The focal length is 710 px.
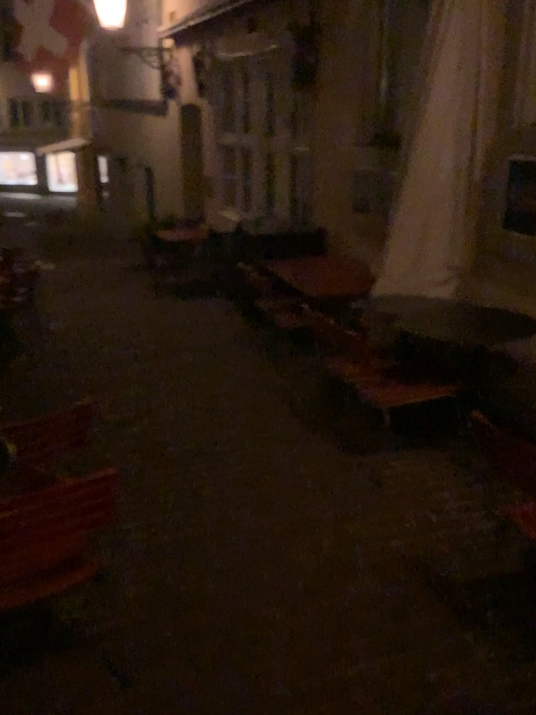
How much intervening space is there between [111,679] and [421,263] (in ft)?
10.3

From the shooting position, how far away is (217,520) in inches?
126

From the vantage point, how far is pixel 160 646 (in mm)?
2349

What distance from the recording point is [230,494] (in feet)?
11.4

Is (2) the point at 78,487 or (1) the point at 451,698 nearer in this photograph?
(2) the point at 78,487

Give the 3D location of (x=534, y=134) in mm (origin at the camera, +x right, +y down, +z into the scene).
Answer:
(1422, -1191, 3842)

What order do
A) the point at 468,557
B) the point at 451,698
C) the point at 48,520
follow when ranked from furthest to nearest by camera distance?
the point at 468,557 > the point at 451,698 > the point at 48,520

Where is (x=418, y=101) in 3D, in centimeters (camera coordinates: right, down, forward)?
(90, -153, 431)

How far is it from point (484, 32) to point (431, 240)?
1.21 meters

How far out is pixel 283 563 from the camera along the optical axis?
2835mm

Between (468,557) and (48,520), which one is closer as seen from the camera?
(48,520)

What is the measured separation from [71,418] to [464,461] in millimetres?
2108

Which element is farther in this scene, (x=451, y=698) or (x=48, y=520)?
(x=451, y=698)

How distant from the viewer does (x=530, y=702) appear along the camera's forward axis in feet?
6.59

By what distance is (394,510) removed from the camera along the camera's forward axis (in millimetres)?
3220

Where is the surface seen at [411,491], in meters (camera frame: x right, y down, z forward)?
(0.69, 0.64, 3.41)

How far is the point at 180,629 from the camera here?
96.0 inches

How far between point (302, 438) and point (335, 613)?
5.64 feet

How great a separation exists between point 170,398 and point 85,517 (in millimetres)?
2991

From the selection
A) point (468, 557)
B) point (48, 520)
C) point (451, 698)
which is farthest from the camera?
point (468, 557)

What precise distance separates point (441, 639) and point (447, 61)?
331cm

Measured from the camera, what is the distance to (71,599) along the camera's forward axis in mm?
2545

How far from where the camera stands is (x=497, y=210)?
4433 millimetres
